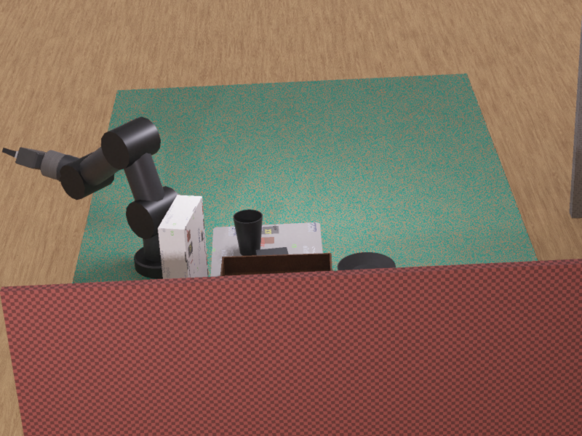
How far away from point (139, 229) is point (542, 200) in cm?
209.0

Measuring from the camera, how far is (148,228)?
3.24 metres

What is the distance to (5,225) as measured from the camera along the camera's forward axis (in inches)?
192.81

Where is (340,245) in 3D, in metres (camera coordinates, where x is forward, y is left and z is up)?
(3.409, -0.127, -0.070)

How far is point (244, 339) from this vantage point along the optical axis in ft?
8.48

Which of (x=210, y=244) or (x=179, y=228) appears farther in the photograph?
(x=210, y=244)

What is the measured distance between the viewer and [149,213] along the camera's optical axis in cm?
321.0

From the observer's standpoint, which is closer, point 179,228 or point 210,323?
point 210,323

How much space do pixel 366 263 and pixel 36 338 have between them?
1.01 meters

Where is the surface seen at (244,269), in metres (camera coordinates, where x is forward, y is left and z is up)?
(3.298, 0.114, -0.129)

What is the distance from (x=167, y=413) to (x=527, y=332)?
72.8 centimetres

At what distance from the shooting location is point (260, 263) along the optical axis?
10.793ft

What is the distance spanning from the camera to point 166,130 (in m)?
4.09

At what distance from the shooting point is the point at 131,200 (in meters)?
3.68

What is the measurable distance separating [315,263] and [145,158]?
1.604 feet

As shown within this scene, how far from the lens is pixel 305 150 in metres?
3.92

